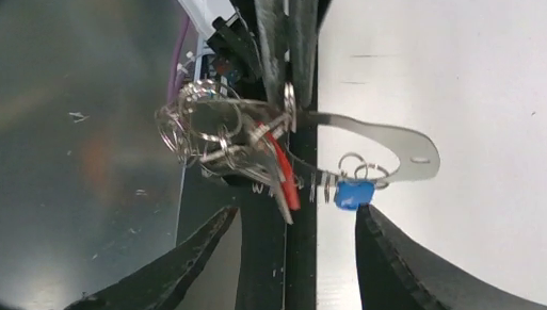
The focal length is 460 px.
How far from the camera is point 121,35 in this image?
0.659 meters

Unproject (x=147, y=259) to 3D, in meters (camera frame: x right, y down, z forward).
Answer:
(-0.144, 0.121, 0.538)

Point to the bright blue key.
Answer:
(355, 193)

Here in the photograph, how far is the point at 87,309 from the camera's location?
73 mm

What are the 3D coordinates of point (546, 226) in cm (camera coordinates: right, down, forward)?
(31.3, 8.2, 50.5)

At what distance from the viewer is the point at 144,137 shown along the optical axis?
1.955ft

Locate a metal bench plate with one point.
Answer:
(42, 113)

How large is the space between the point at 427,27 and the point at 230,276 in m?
0.578

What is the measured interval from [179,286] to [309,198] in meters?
0.456

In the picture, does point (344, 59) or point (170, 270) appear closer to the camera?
point (170, 270)

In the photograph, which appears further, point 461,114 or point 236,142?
point 461,114

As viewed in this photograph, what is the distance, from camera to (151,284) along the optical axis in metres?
0.086

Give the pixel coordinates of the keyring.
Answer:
[216, 135]

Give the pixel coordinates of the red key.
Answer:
[290,184]

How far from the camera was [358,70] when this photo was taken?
0.602 m

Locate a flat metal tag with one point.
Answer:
[420, 147]

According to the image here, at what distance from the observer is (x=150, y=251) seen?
1.773ft

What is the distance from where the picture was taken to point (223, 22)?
0.494 metres

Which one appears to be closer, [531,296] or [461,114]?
[531,296]

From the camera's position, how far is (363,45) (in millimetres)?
617

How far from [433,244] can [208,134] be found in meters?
0.413

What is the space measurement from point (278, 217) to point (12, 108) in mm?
391
